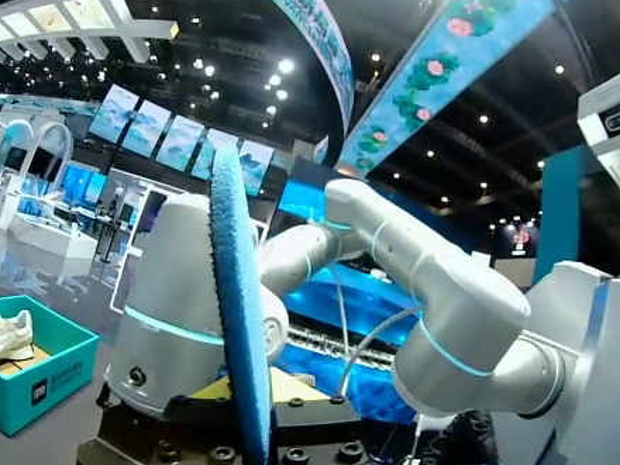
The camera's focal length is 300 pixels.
distance the point at (169,58) and the point at (261,112)
Measure in metres.
about 2.40 m

How far off is the point at (154,124) from whoever took this picture, in metres?
about 6.08 m

Give the depth of the point at (503,255) relative to the camera. Measure in metres.
about 6.74 m

What's the range from the camera to the point at (285,212), in metres?
about 2.40 m

How far off is the point at (320,116) from whoever took this picture, in metres?
about 5.84 m

Where along the depth axis is the point at (261,112), counting from the camera, in metres?
about 6.32 m

For the point at (491,59) and the point at (169,58), whose distance to the camera is larger?
the point at (169,58)

Could you work out the distance between the point at (491,59) and the point at (320,116), in metres?
about 3.82 m

